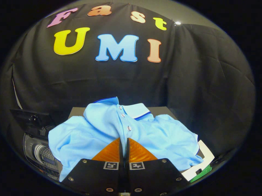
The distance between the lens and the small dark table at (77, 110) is 26.3 centimeters.
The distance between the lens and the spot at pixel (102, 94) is 79.4 centimeters.
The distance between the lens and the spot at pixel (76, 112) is 25.6 centimeters.
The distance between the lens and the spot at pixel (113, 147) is 10.7 centimeters.
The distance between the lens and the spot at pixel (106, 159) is 7.4 centimeters.
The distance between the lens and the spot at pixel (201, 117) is 64.3 centimeters.
